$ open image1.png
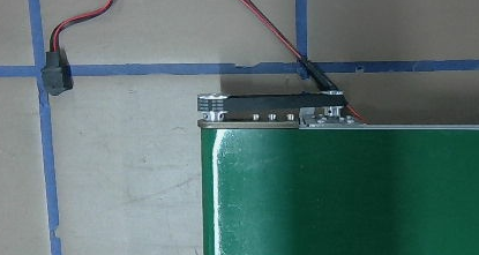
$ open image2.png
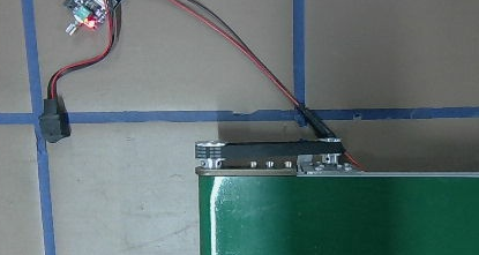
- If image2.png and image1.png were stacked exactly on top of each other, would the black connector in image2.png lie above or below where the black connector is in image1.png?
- below
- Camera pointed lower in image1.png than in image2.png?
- yes
